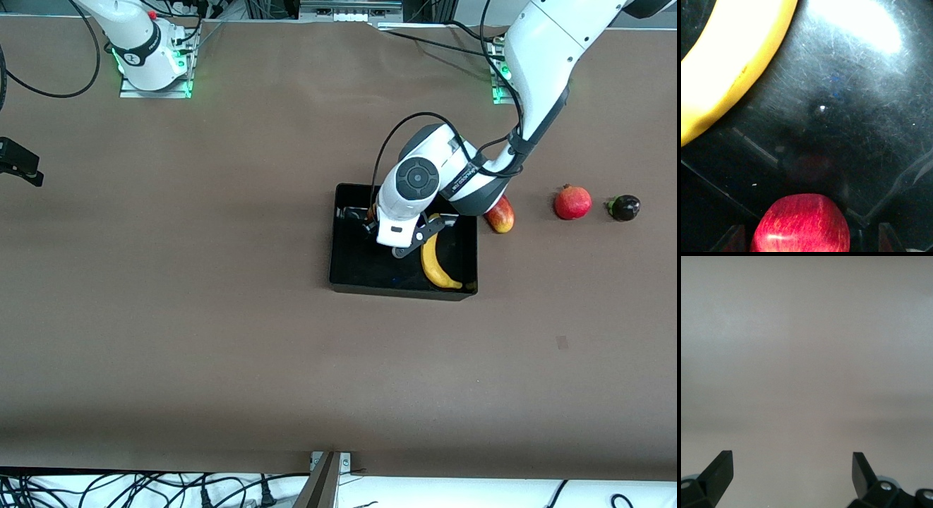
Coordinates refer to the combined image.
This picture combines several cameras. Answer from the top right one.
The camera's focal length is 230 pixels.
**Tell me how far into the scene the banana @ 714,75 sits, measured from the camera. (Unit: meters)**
0.128 meters.

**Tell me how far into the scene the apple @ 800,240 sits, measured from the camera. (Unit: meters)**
0.138 meters.

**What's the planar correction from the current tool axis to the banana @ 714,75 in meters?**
Left 0.054 meters, up 0.103 meters.

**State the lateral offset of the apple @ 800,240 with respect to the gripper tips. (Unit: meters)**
Left 0.006 meters.

